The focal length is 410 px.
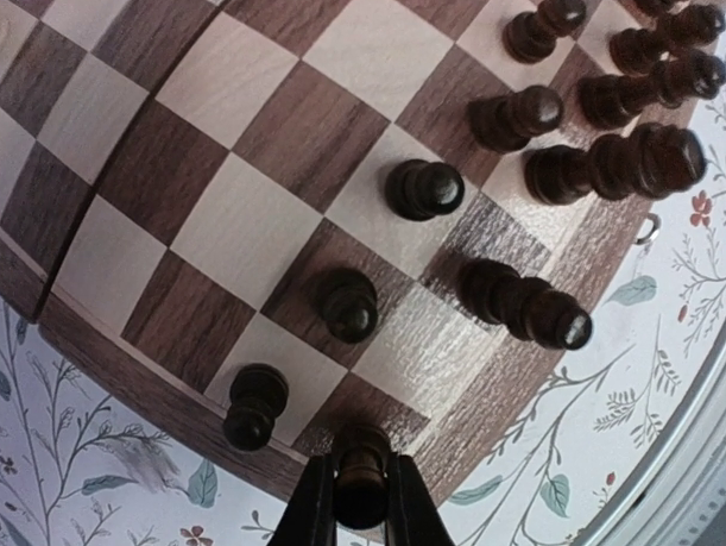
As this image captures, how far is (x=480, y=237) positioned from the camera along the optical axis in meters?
0.108

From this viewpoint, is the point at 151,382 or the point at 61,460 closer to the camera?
the point at 151,382

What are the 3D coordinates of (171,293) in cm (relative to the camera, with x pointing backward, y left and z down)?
(-10.1, 5.2, 0.6)

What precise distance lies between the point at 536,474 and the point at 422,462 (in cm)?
7.2

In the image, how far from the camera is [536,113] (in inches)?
3.09

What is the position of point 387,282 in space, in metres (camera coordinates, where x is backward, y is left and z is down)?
(-0.107, -0.007, 0.003)

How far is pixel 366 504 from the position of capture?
0.074m

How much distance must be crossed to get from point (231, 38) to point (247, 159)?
0.035m

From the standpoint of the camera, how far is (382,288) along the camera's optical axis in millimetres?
107

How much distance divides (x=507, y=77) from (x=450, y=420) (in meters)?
0.102

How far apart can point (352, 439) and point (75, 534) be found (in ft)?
0.558

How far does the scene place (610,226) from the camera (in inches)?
4.41

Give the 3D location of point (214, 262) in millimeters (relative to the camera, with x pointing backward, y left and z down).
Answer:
(-101, 39, -3)

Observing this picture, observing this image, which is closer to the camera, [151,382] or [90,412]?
[151,382]

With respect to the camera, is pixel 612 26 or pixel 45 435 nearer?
pixel 612 26

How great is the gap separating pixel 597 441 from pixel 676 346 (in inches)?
2.33

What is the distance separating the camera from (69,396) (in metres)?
0.128

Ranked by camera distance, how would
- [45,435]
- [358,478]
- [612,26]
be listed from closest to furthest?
1. [358,478]
2. [612,26]
3. [45,435]

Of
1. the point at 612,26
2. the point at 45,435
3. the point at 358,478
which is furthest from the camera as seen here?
the point at 45,435

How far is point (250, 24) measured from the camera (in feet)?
0.303

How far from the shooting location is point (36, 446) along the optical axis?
0.426ft

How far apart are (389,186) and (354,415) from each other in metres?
0.064

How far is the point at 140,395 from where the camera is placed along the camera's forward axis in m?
0.104
